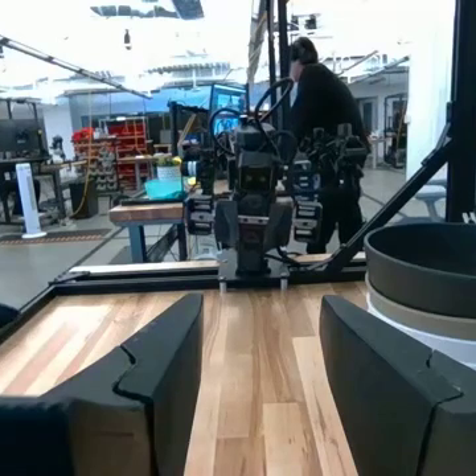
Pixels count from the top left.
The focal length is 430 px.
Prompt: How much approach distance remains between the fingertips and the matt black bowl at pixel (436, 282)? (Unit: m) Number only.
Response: 0.132

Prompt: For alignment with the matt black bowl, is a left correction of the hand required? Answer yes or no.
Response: no

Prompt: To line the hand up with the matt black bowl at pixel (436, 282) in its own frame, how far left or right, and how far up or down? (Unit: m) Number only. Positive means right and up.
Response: [0.111, -0.053]

